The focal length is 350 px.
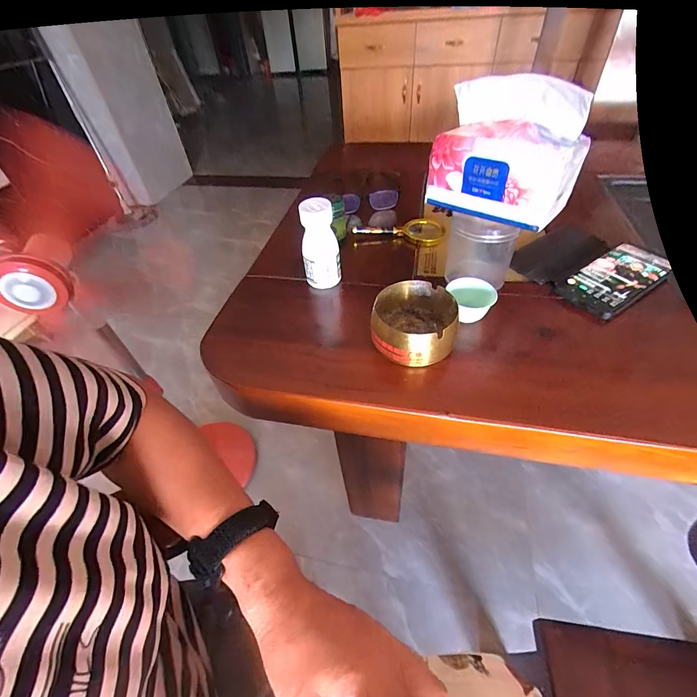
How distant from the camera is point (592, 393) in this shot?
356mm

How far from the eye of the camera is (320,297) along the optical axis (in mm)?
494

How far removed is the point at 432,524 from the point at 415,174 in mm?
850

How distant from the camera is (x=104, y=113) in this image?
5.839 ft

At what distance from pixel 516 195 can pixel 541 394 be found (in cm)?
21.4

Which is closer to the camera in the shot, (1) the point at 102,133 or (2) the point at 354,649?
(2) the point at 354,649

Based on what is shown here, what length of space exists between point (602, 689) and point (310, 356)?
0.537 meters

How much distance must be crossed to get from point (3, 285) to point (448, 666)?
665mm

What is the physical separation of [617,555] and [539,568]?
19.0 centimetres

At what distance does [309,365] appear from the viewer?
40.2 cm

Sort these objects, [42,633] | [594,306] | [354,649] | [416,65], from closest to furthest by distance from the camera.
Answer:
[42,633] < [354,649] < [594,306] < [416,65]

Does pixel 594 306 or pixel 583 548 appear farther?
pixel 583 548

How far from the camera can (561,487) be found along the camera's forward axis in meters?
0.935

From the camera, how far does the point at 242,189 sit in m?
2.127

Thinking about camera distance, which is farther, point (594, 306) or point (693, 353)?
point (594, 306)

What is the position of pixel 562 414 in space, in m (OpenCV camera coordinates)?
(0.208, 0.064, 0.340)

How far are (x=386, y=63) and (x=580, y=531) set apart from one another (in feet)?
7.626

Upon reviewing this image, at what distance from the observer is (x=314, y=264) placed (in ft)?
1.540

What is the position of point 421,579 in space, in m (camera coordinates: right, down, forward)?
(0.176, 0.557, 0.844)

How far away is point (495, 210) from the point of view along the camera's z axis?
399 millimetres

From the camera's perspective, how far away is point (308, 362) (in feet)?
1.329

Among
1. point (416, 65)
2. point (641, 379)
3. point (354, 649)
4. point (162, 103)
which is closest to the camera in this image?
point (354, 649)

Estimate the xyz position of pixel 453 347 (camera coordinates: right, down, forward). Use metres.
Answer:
(0.119, -0.002, 0.397)
